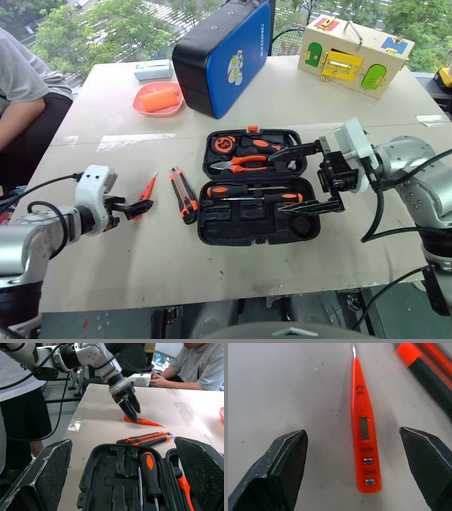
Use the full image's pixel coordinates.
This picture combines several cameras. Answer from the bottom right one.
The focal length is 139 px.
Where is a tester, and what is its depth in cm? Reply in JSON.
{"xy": [362, 430], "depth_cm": 10.0}
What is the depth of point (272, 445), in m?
0.069
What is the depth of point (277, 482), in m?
0.056
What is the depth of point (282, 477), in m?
0.058
